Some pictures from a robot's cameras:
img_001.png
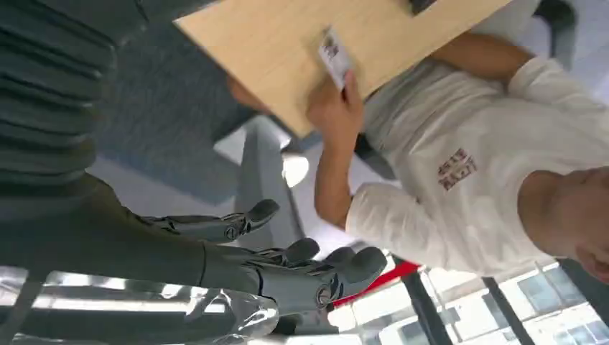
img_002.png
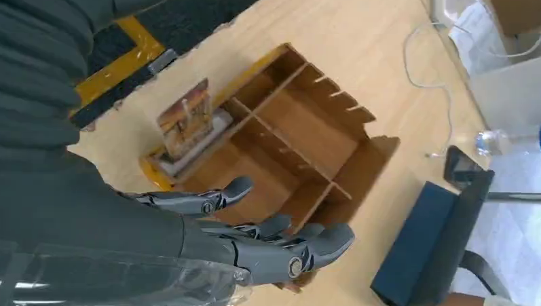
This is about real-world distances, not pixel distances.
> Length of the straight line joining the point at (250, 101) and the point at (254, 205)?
Just about 12.4cm.
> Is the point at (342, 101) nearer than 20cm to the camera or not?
No.
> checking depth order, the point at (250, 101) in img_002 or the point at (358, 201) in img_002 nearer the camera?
The point at (358, 201) in img_002 sits closer.
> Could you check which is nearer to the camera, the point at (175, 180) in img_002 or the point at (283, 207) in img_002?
That's the point at (175, 180) in img_002.
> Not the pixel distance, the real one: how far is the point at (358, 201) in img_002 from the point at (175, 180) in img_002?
That's roughly 17.6cm.
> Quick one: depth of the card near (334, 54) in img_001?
Around 50.4cm.
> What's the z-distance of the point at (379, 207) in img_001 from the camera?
It's about 66.3cm away.
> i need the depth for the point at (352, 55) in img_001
That's 53.9cm.
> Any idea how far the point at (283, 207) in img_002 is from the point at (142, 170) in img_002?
Approximately 15.4cm.
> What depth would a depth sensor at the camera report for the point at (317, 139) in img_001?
The depth is 189.9cm.
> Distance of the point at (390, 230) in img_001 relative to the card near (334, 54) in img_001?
Close to 37.3cm.
